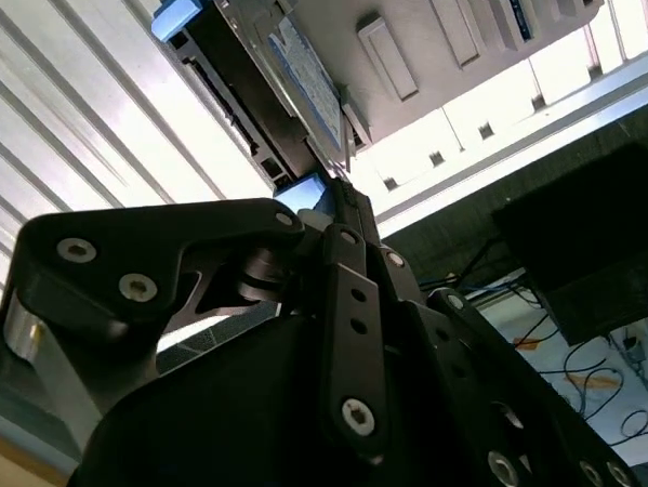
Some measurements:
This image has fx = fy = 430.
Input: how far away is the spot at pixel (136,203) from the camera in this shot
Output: 349 mm.
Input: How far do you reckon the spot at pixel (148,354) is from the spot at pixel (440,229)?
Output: 1289 mm.
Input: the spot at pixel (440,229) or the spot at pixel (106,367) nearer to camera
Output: The spot at pixel (106,367).
